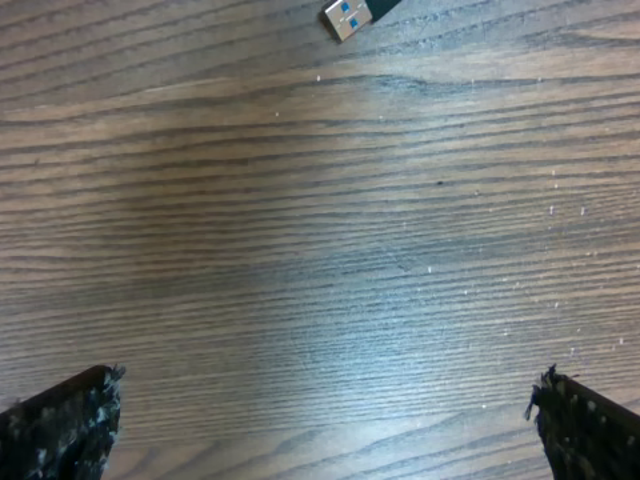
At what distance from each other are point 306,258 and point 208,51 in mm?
85

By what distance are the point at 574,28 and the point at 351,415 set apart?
0.186 meters

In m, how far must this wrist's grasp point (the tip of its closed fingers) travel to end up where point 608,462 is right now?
0.053

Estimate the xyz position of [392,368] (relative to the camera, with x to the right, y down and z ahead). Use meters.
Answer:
(0.034, 0.060, 0.199)

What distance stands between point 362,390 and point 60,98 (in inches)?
6.80

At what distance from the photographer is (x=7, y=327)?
0.636ft

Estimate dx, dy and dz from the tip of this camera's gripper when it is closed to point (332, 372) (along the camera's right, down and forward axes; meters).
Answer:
(0.004, 0.027, 0.105)

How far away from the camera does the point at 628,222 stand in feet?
0.561

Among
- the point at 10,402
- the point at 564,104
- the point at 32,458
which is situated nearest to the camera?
the point at 32,458

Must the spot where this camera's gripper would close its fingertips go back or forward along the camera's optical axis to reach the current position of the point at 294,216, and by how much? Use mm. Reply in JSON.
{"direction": "forward", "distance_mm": 78}

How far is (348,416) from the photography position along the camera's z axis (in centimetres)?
21.0

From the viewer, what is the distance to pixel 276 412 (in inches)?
8.23

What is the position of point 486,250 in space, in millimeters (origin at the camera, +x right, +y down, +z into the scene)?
(69, 4, 177)

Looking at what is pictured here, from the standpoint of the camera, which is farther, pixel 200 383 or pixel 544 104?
pixel 200 383

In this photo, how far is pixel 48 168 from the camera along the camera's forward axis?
0.550 feet

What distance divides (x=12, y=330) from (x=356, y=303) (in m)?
0.152

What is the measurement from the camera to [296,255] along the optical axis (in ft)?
0.587

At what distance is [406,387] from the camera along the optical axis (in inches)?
7.99

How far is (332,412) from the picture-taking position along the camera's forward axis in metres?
0.209

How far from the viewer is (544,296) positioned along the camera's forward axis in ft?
0.604

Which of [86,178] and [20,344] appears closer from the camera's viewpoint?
[86,178]

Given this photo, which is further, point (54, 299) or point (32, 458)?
point (54, 299)

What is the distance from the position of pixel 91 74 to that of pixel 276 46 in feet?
0.218

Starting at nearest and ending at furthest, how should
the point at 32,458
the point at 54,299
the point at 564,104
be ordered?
1. the point at 32,458
2. the point at 564,104
3. the point at 54,299

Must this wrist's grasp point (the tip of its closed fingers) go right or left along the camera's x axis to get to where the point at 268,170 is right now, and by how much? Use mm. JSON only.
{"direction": "left", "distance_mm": 22}

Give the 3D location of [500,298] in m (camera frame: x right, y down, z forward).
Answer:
(0.078, 0.025, 0.185)
